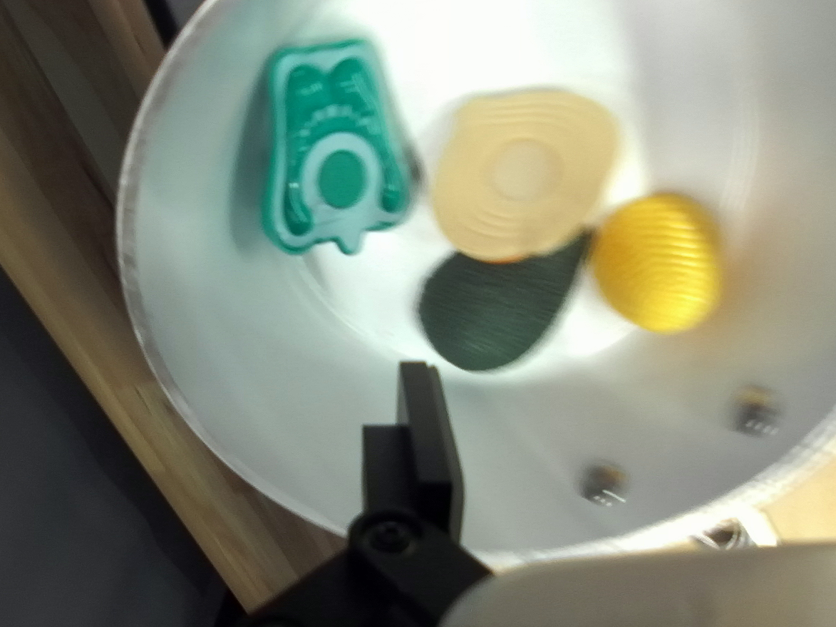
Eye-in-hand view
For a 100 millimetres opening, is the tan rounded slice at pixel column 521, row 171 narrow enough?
Yep
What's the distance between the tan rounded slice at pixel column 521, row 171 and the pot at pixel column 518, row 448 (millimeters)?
93 millimetres
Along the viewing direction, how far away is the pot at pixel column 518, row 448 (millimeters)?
264 millimetres
